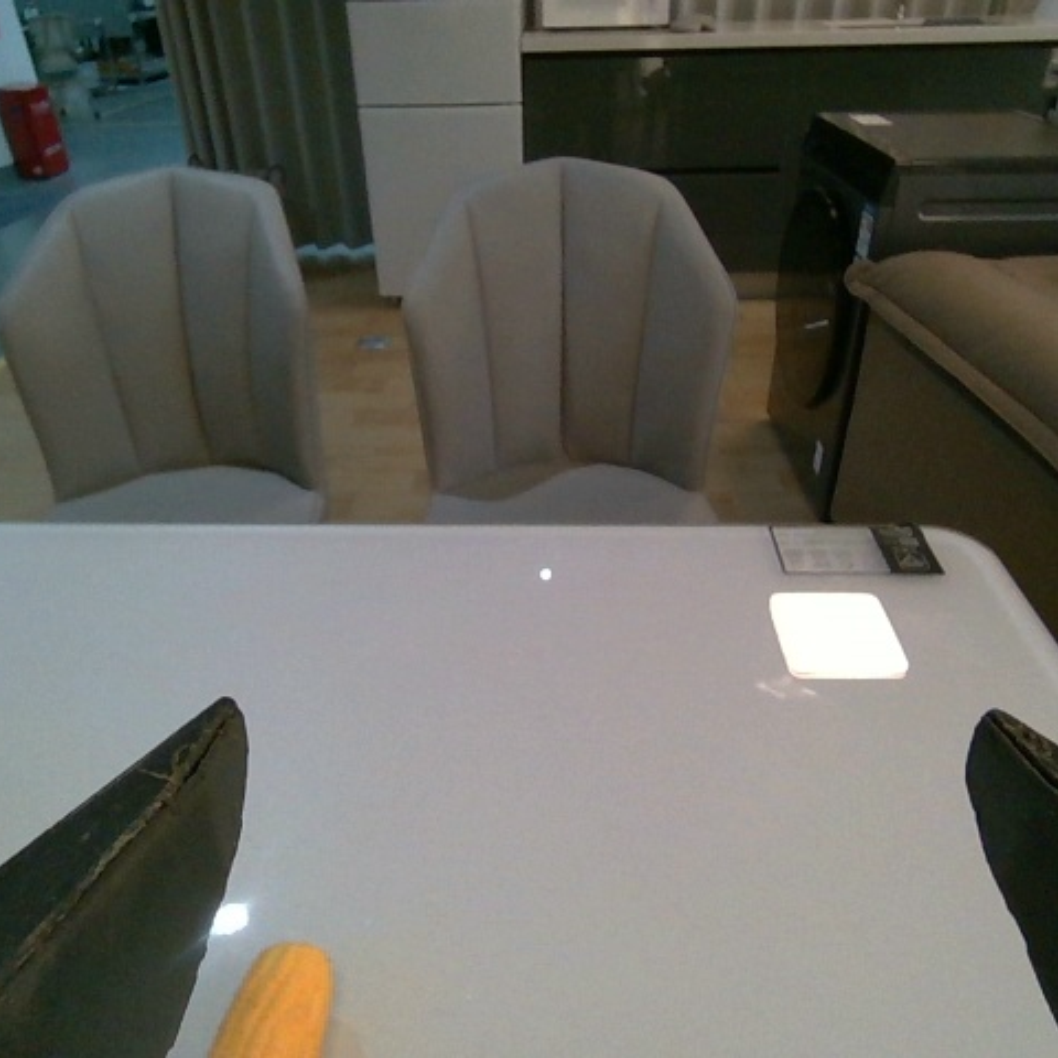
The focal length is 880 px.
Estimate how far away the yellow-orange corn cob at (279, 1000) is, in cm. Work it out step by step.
True size ≈ 4.4 cm
Edges: (232, 1000), (331, 1000)
Size in the image = 331 − 232 = 99 px
Distance = focal length × true size / size in the image = 880 × 4.4 / 99 = 39.1 cm
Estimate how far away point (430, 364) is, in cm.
115.4
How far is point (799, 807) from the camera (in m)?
0.543
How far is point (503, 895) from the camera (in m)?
0.488
